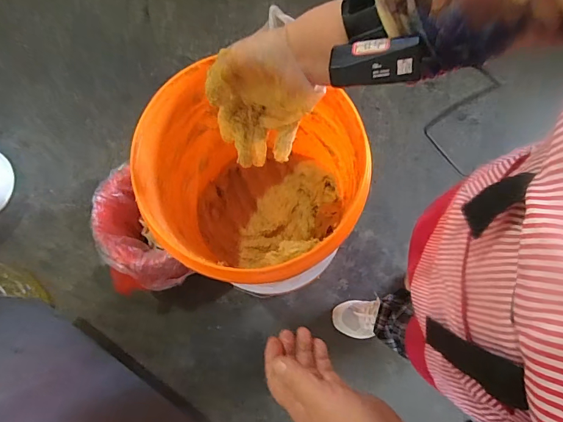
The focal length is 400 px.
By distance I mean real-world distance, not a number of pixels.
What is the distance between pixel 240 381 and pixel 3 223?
2.805 ft

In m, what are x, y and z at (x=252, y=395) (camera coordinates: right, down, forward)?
(-0.079, 0.507, 1.097)

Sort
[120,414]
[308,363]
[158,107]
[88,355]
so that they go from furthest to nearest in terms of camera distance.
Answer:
[88,355] → [120,414] → [158,107] → [308,363]

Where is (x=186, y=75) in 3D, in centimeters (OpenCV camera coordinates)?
(-12.8, -18.4, 54.6)

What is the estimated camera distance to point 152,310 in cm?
119.0

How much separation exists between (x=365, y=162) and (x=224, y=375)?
0.842 metres

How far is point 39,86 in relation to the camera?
133.8 centimetres

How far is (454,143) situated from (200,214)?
864mm

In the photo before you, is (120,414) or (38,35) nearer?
(120,414)

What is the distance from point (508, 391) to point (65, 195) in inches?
51.20

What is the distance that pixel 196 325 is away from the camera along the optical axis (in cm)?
115.4

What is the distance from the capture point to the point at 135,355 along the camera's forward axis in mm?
1135

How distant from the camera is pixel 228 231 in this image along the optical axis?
32.29 inches

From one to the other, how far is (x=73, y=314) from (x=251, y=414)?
57.3 cm

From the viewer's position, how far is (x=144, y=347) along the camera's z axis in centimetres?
114.1

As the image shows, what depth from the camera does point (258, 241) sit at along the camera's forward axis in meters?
0.778

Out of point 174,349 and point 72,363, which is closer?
point 72,363

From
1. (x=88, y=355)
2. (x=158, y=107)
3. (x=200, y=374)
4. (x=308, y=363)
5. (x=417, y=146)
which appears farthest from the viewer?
(x=417, y=146)

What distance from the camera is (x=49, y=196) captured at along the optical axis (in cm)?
126.8

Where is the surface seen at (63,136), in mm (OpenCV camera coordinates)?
(-691, -238, 1303)

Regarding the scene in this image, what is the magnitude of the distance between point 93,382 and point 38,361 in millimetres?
118

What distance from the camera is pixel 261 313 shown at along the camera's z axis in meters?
1.151
